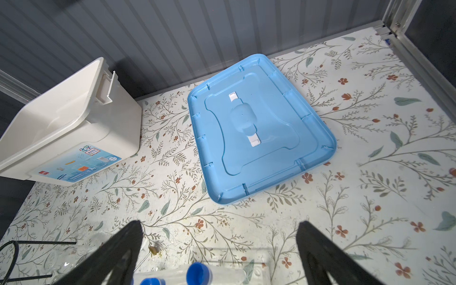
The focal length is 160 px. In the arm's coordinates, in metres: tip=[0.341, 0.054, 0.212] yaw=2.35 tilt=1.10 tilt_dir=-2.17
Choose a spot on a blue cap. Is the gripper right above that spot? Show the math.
Blue cap: at (198, 272)
Where the gripper would land: (262, 245)
Offset right in the picture ≈ -0.032 m
Offset up in the picture ≈ -0.021 m
Picture right, in the arm's axes = (cos(yaw), sin(yaw)) = (cos(2.35), sin(2.35)) = (-0.703, 0.711)
Picture up, in the arm's axes = (-sin(yaw), cos(yaw)) = (-0.711, -0.703)
Move = offset right * picture right + offset up * picture up = -0.032 * (-0.703, 0.711) + (-0.021) * (-0.711, -0.703) = (0.037, -0.008) m
New position = tip + move = (0.341, 0.054) + (0.037, -0.008) = (0.378, 0.046) m
Distance to move = sqrt(0.037^2 + (-0.008)^2) = 0.038 m
Lined up (within 0.02 m)? 0.038 >= 0.02, so no
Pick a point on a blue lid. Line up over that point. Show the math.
Blue lid: at (263, 137)
Where the gripper would land: (262, 245)
Offset right in the picture ≈ 0.032 m
Offset up in the picture ≈ 0.176 m
Picture right, in the arm's axes = (cos(yaw), sin(yaw)) = (cos(2.35), sin(2.35)) = (-0.703, 0.711)
Picture up, in the arm's axes = (-sin(yaw), cos(yaw)) = (-0.711, -0.703)
Move = offset right * picture right + offset up * picture up = 0.032 * (-0.703, 0.711) + 0.176 * (-0.711, -0.703) = (-0.148, -0.101) m
New position = tip + move = (0.341, 0.054) + (-0.148, -0.101) = (0.193, -0.047) m
Distance to move = sqrt((-0.148)^2 + (-0.101)^2) = 0.179 m
Lined up already (within 0.02 m)? 0.179 >= 0.02, so no
